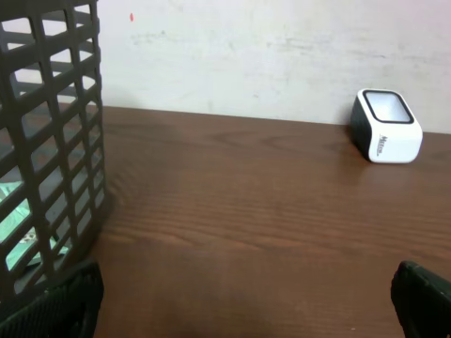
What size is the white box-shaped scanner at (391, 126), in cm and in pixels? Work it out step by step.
Actual size ≈ 11.1 cm
Edge pixels: (350, 126), (419, 126)
Apparent size = 419 − 350 = 69 px
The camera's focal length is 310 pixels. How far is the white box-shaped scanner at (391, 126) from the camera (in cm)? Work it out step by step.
Distance = focal length × actual size / apparent size = 310 × 11.1 / 69 = 49.9 cm
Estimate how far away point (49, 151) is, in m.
0.196
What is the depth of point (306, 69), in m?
0.571
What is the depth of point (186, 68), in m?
0.568
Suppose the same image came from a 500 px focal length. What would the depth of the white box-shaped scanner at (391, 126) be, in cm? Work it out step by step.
Distance = focal length × actual size / apparent size = 500 × 11.1 / 69 = 80.4 cm
